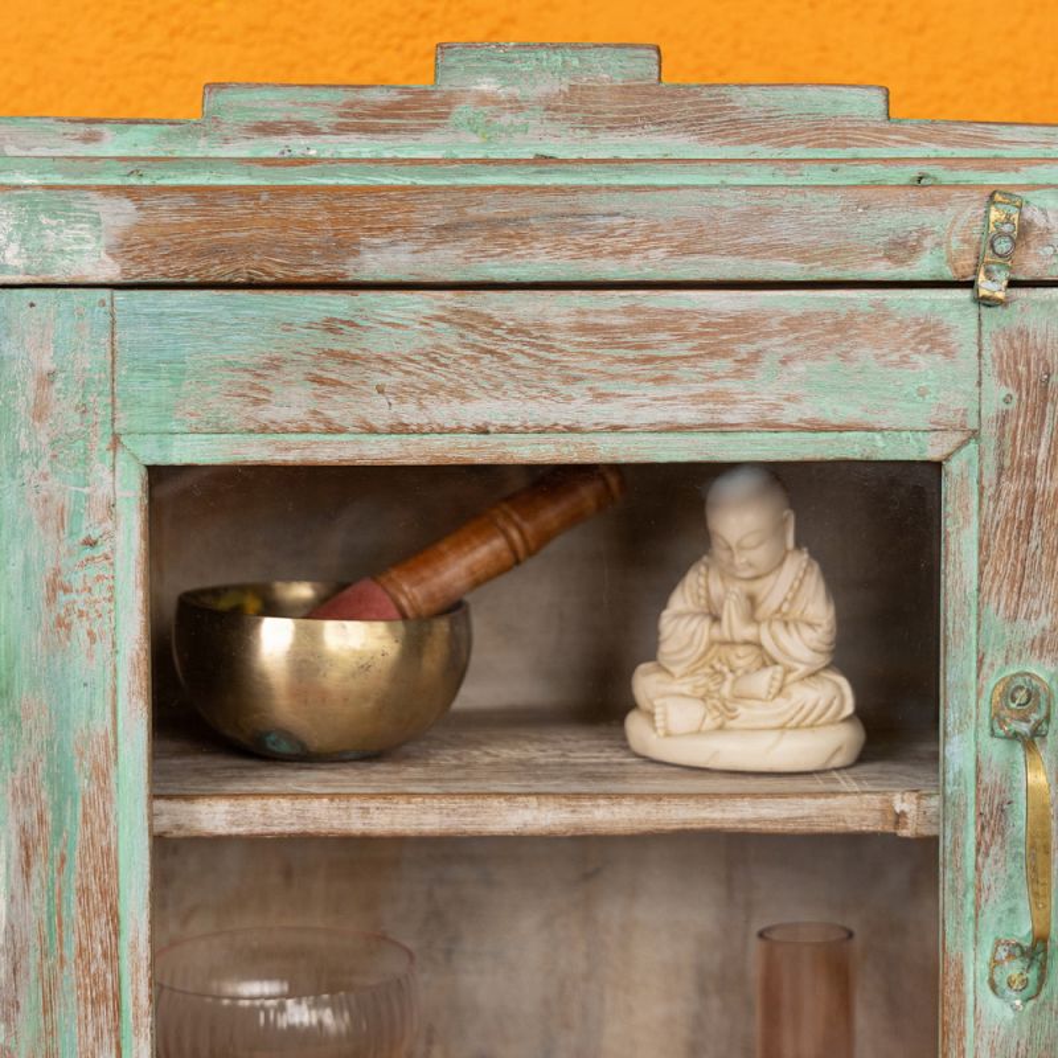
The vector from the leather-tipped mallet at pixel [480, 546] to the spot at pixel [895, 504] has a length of 179 millimetres.
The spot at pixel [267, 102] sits 1102 millimetres from the camera.
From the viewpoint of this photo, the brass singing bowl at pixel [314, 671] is 1145 millimetres away.
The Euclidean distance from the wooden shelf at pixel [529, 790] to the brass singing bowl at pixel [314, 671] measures 107 millimetres.
